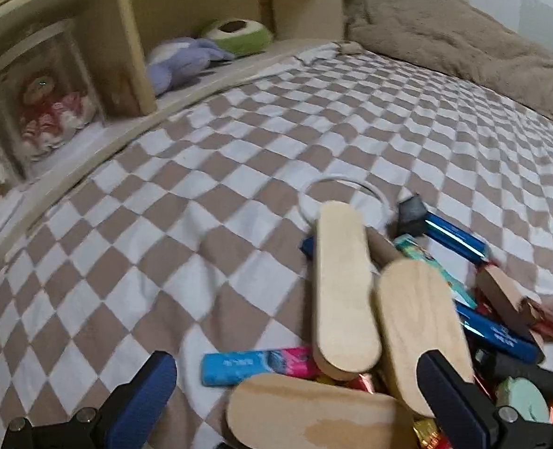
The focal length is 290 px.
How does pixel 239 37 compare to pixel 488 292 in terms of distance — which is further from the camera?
pixel 239 37

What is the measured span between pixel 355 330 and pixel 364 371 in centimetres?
2.3

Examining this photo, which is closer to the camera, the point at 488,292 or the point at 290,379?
the point at 290,379

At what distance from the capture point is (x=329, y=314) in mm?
147

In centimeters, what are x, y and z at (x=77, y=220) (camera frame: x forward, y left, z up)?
(25.6, 21.2, 1.4)

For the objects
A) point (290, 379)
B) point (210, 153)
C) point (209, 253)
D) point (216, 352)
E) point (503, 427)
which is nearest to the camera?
point (503, 427)

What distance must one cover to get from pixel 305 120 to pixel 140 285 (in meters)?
0.291

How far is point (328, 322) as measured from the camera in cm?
14.4

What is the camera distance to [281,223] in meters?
0.231

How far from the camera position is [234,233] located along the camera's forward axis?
0.222 meters

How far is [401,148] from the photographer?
1.072ft

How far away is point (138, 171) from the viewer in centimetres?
30.4

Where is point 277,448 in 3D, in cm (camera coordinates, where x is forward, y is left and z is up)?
(9.6, 0.1, -9.5)

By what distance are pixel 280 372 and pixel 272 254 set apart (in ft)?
0.294

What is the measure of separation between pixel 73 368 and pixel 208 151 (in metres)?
0.255

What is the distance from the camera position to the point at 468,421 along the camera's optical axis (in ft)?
0.175

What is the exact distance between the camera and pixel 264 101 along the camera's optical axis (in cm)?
42.6

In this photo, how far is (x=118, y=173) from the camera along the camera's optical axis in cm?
30.5

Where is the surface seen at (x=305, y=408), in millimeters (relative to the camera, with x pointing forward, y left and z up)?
(106, -12, -79)

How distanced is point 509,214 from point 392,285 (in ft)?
0.736

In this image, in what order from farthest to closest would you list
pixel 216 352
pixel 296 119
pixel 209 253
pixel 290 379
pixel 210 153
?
1. pixel 296 119
2. pixel 210 153
3. pixel 209 253
4. pixel 216 352
5. pixel 290 379

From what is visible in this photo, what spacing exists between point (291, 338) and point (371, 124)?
0.320 m
